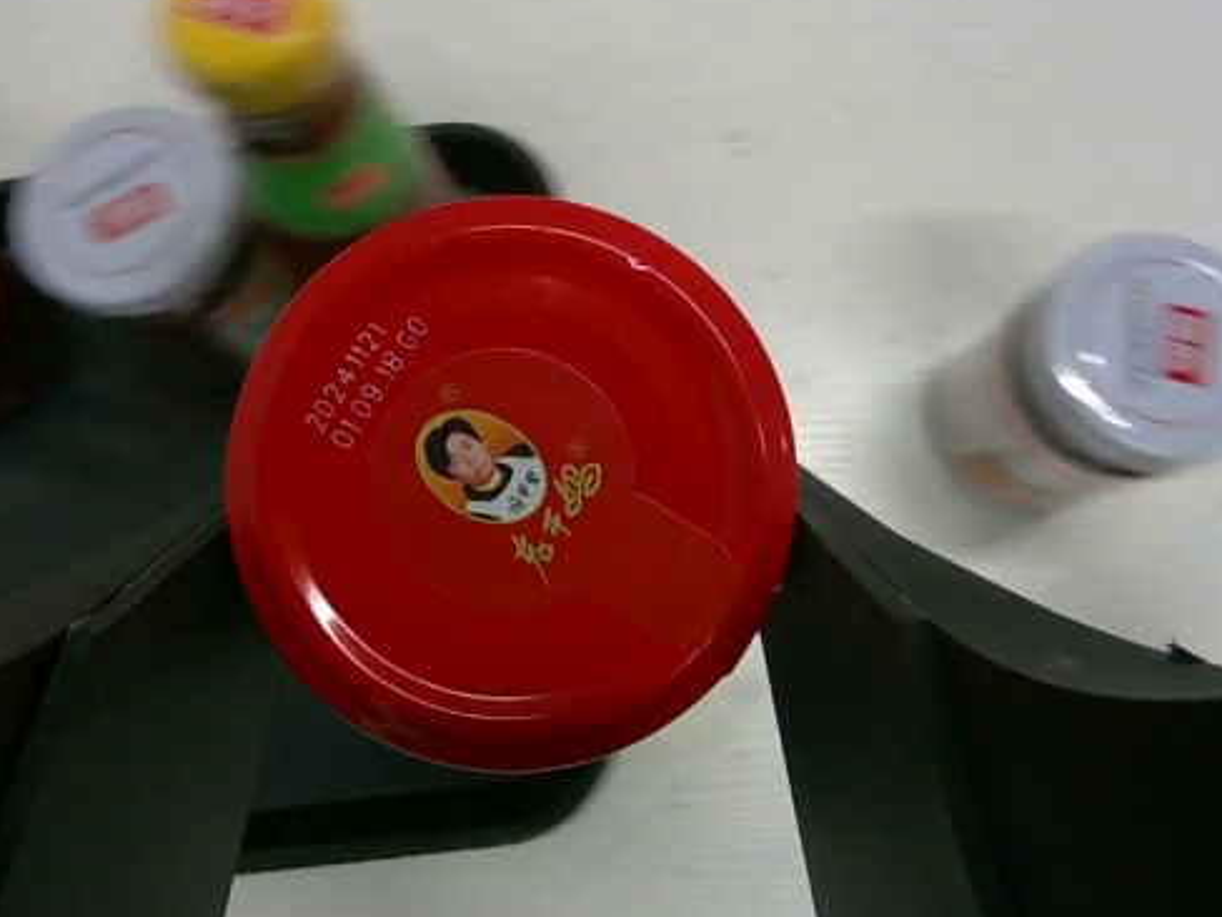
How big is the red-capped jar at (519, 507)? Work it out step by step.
Actual size: about 6.4 cm
Endpoints: (422, 213), (602, 755)
Size in pixels = sqrt((602 - 422)^2 + (755 - 213)^2) = 571 px
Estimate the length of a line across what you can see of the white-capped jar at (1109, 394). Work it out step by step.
Actual size: about 5.9 cm
Endpoints: (1069, 258), (1134, 476)
Size in pixels = sqrt((1134 - 1069)^2 + (476 - 258)^2) = 227 px
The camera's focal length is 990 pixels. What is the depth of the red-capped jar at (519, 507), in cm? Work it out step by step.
Distance from the camera = focal length * actual size / size in pixels = 990 * 6.4 / 571 = 11.1 cm
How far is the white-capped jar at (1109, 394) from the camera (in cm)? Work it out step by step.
Distance from the camera = focal length * actual size / size in pixels = 990 * 5.9 / 227 = 25.7 cm
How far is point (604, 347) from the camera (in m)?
0.11
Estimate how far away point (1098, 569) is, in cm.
32.6
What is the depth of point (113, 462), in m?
0.35
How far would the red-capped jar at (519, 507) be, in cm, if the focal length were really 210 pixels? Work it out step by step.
Distance from the camera = focal length * actual size / size in pixels = 210 * 6.4 / 571 = 2.4 cm
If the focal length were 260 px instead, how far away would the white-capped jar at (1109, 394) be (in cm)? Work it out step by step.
Distance from the camera = focal length * actual size / size in pixels = 260 * 5.9 / 227 = 6.8 cm
